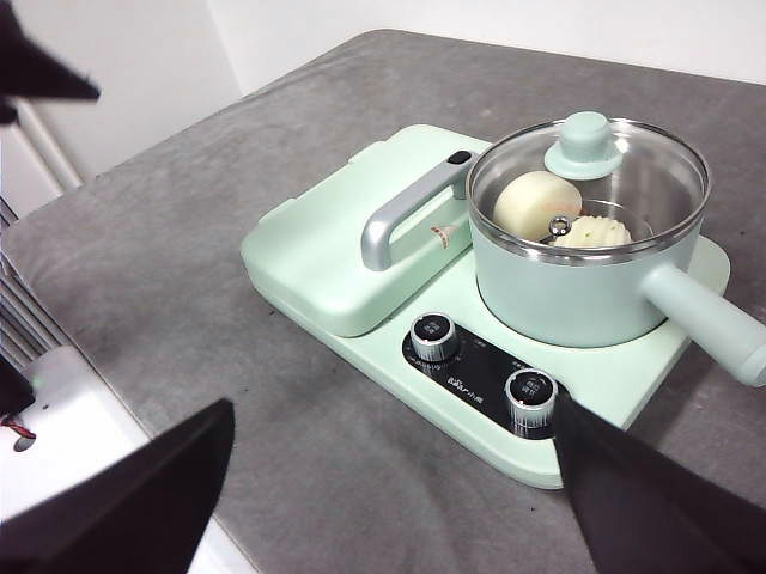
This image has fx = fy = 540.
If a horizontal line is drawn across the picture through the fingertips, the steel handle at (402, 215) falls above it.
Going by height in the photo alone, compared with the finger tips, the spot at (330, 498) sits lower.
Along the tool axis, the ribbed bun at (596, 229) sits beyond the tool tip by 0.25 m.
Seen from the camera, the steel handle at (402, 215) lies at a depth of 0.42 m.
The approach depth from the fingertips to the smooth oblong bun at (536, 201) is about 0.30 m.
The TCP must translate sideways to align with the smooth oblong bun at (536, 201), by 0.11 m to the right.
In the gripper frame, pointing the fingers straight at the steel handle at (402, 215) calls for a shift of 0.01 m to the right and 0.03 m down.
